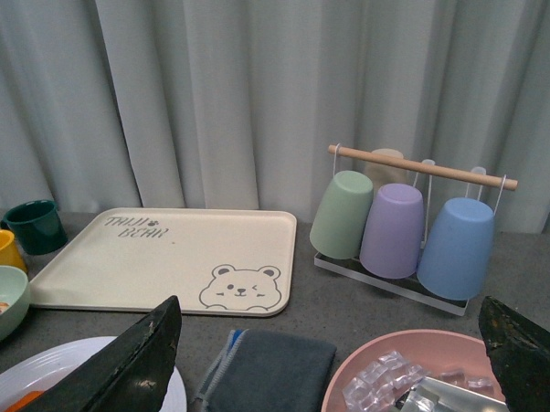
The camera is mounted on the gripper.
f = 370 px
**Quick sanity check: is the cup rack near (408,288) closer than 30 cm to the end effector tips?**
Nope

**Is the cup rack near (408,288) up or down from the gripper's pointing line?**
Down

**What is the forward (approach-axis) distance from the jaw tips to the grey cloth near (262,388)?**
Approx. 6.4 in

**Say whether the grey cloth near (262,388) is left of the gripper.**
Yep

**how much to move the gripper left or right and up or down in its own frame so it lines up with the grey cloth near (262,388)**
1.6 in left; 10.5 in down

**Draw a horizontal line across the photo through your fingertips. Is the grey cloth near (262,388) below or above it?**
Below

